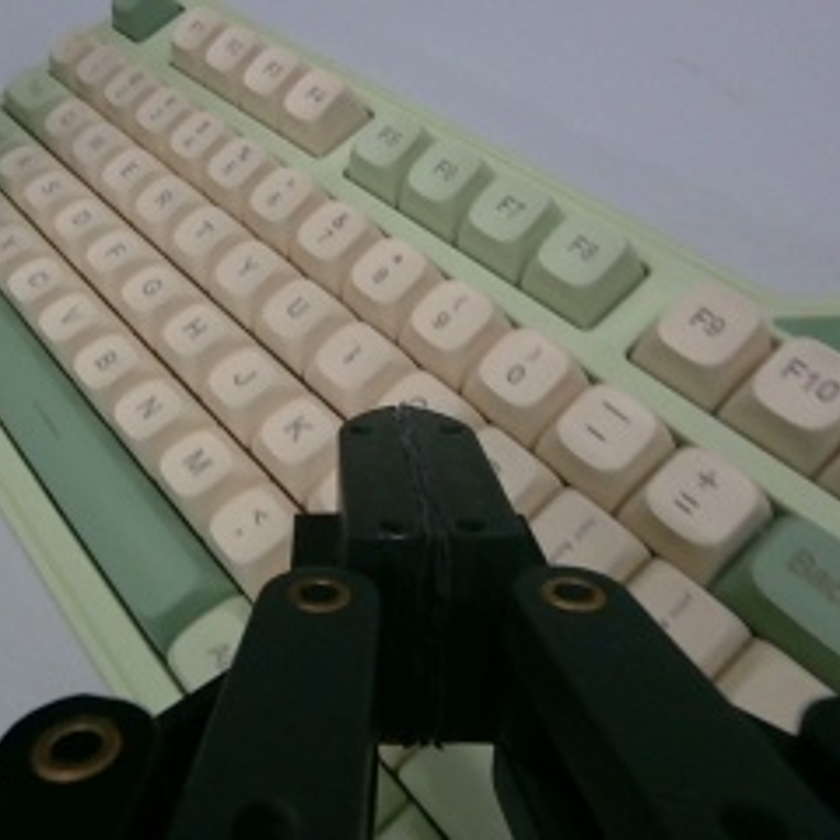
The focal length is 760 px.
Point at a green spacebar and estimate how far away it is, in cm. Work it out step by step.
Position in the image: (159, 568)
Opposite edges: (39, 476), (107, 427)
Size in pixels = sqrt((107 - 39)^2 + (476 - 427)^2) = 84 px
True size: about 1.7 cm
Distance from the camera = focal length * true size / size in pixels = 760 * 1.7 / 84 = 15.4 cm
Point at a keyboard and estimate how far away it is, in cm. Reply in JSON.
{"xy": [204, 253], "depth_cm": 18.2}
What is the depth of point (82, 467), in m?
0.159
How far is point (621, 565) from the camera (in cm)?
12.2
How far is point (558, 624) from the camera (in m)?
0.063
